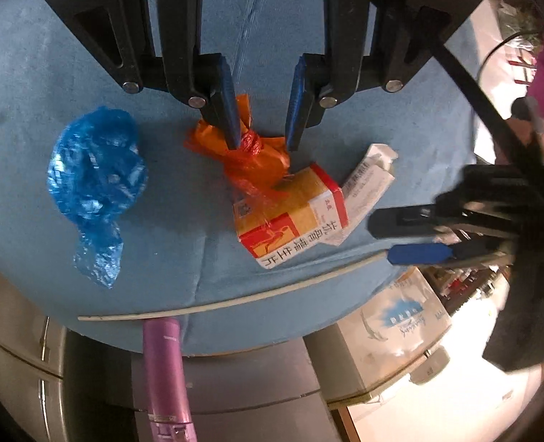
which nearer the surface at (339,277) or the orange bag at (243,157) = the orange bag at (243,157)
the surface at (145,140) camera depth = 12.8 cm
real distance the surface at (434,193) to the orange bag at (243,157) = 29.9 cm
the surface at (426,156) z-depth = 21.1 cm
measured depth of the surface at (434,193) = 26.8 cm
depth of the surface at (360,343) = 80.1 cm
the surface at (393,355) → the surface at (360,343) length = 20.7 cm
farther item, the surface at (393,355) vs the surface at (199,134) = the surface at (393,355)
